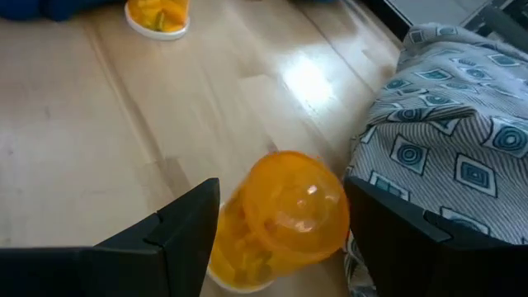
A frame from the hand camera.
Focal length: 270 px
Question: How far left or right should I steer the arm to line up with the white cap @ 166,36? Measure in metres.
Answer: 0.082 to the left

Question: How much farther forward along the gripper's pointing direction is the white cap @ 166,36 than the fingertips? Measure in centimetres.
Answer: 11.7

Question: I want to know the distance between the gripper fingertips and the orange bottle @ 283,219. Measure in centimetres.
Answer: 1.5

